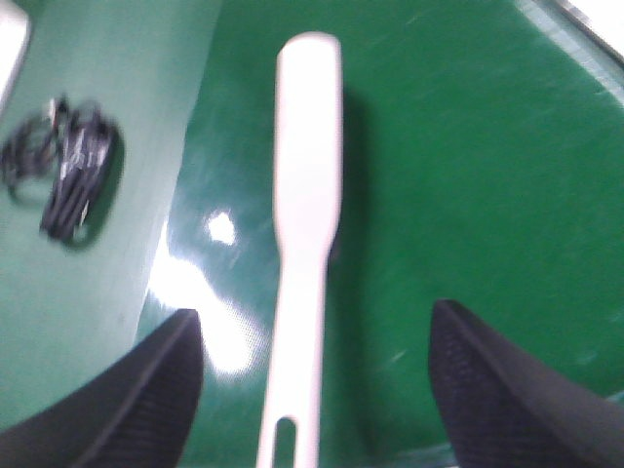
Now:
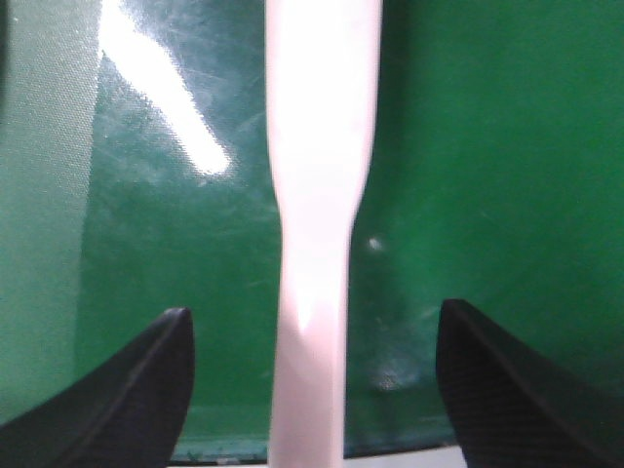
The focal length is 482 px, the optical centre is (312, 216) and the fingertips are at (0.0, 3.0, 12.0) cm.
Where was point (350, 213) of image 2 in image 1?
[326, 241]
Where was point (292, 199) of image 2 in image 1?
[289, 235]
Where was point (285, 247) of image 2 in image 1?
[283, 268]
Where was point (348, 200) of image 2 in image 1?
[325, 229]
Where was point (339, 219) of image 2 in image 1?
[318, 244]
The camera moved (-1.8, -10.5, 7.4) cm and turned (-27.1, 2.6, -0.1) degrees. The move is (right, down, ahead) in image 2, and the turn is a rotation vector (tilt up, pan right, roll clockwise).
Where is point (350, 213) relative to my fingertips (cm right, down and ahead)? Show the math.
Same point in image 1: (326, 241)
Lens distortion: small
Corrected for the turn = (326, 241) rotated by (27.1, -2.6, 0.1) degrees = (304, 0)
Shift in y = 0 - 213 = -213 px
Pixels from centre = 0 - 216 = -216 px
Depth = (focal length × move down - pixels from centre × move ahead) / shift = (482 × (-10.5) - (-216) × 7.4) / (-213) = (-5061 - (-1598.4)) / (-213) = -3462.6 / (-213) = 16.3 cm
Right of the camera = (x - centre x) × depth / focal length = (350 - 312) × 16.3 / 482 = 1.3 cm
Down from the camera = (y - centre y) × depth / focal length = (213 - 216) × 16.3 / 482 = -0.1 cm
From the fingertips = (right, down, depth) - fingertips = (1.3, -0.1, 16.3) - (0.0, 3.0, 12.0) = (1.3, -3.1, 4.3) cm
Between the fingers? no
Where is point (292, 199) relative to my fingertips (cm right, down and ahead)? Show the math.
Same point in image 1: (289, 235)
Lens distortion: small
Corrected for the turn = (289, 235) rotated by (27.1, -2.6, 0.1) degrees = (263, -8)
Shift in y = -8 - 199 = -207 px
Pixels from centre = -8 - 216 = -224 px
Depth = (focal length × move down - pixels from centre × move ahead) / shift = (482 × (-10.5) - (-224) × 7.4) / (-207) = (-5061 - (-1657.6)) / (-207) = -3403.4 / (-207) = 16.4 cm
Right of the camera = (x - centre x) × depth / focal length = (292 - 312) × 16.4 / 482 = -0.7 cm
Down from the camera = (y - centre y) × depth / focal length = (199 - 216) × 16.4 / 482 = -0.6 cm
From the fingertips = (right, down, depth) - fingertips = (-0.7, -0.6, 16.4) - (0.0, 3.0, 12.0) = (-0.7, -3.6, 4.4) cm
Between the fingers? no
